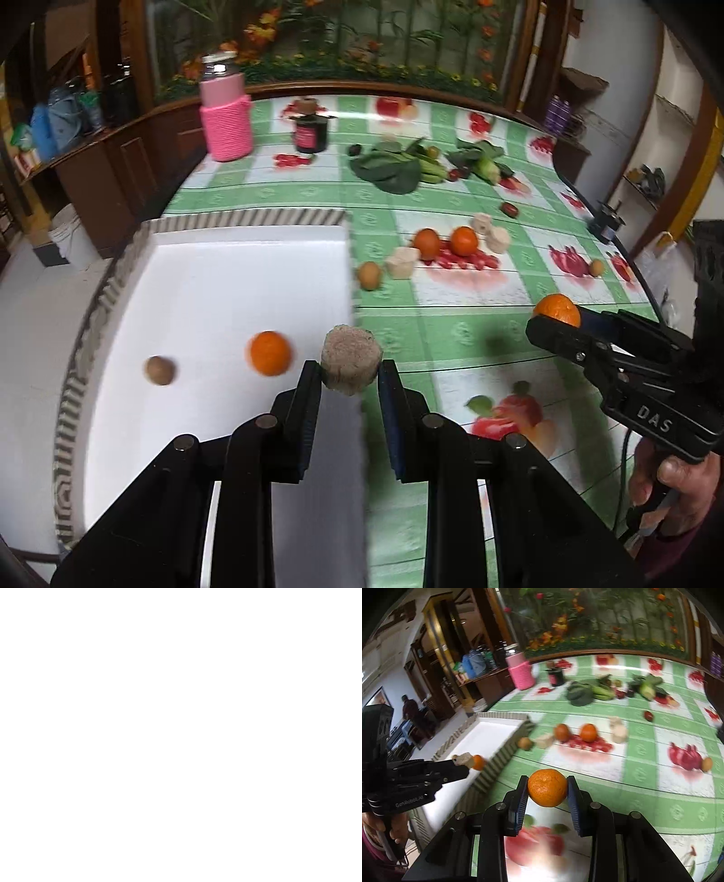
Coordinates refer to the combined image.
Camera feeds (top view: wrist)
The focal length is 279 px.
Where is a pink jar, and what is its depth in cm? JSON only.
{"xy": [224, 113], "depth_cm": 31.7}
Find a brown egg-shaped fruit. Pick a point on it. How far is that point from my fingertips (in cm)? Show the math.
Where the fingertips would meet: at (348, 368), depth ≈ 13.1 cm
Brown egg-shaped fruit: at (369, 275), depth ≈ 23.0 cm
Forward = object depth − fingertip depth = 23.0 − 13.1 = 9.9 cm
Right of the fingertips ≈ 1.7 cm
Down from the fingertips ≈ -5.2 cm
Straight-line distance = √(forward² + right² + down²) = √(9.9² + 1.7² + (-5.2)²) = 11.3 cm
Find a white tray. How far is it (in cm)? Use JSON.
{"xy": [218, 281], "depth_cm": 23.7}
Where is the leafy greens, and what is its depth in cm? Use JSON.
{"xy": [394, 167], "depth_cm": 34.6}
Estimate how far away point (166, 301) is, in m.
0.217
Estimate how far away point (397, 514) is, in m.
0.135
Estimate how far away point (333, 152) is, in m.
0.412
